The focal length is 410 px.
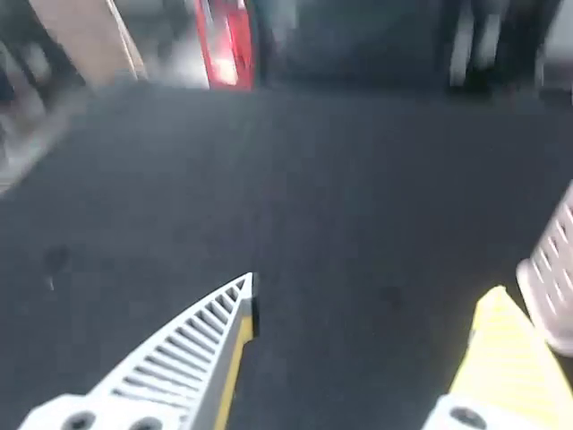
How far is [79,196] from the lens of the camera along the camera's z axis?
426mm

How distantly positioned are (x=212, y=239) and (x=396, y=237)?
0.535ft

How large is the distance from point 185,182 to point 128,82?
21.3 cm

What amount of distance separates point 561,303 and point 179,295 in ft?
0.923

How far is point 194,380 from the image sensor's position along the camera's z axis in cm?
8.3

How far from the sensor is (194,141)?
459 mm

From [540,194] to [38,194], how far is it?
0.493m

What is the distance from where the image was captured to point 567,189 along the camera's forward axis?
36.3 cm

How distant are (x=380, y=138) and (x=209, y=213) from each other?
194 mm

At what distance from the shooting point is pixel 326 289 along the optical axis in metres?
0.328

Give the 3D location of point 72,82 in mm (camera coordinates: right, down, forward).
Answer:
(-935, -578, 1868)

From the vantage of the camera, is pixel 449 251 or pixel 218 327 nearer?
pixel 218 327

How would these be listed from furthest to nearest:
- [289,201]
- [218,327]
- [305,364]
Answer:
[289,201] > [305,364] > [218,327]

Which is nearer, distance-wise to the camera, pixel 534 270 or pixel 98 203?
pixel 534 270

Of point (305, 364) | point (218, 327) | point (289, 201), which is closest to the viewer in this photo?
point (218, 327)

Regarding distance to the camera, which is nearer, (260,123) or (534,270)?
(534,270)

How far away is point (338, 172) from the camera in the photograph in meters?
0.406

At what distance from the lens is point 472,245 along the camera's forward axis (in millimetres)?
340

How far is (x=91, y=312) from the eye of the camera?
13.40 inches

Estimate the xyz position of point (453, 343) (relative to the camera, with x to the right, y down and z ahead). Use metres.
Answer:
(0.126, 0.095, 0.291)

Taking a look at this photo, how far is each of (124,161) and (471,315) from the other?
37.0 cm

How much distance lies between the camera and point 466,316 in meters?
0.302

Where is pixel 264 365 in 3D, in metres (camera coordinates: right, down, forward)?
(-0.009, 0.113, 0.296)
